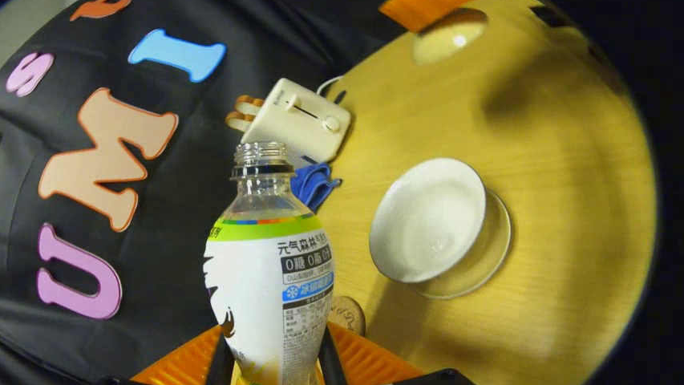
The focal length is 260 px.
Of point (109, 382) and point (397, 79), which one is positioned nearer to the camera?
point (109, 382)

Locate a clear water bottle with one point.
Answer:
[271, 277]

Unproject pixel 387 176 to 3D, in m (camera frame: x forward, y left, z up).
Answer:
(0.310, -0.056, 0.023)

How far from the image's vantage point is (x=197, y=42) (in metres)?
0.57

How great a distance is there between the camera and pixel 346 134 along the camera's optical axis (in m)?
0.48

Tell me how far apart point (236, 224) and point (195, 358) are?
69mm

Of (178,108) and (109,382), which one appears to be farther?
(178,108)

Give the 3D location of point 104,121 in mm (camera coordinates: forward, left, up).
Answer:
(432, 590, 242)

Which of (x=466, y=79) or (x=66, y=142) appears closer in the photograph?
(x=466, y=79)

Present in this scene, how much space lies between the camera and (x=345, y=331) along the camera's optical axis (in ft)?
0.37

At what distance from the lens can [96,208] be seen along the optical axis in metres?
0.41

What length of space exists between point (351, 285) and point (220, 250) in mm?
188

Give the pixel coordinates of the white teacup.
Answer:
(427, 217)

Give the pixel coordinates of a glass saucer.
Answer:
(495, 245)

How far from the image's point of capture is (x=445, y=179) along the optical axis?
6.12 inches

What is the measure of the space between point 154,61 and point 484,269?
2.855 feet

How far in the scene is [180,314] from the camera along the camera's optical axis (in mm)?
501

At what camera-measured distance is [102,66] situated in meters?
0.42

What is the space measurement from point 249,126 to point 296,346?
42.6 cm

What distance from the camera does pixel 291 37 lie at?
66.0 cm
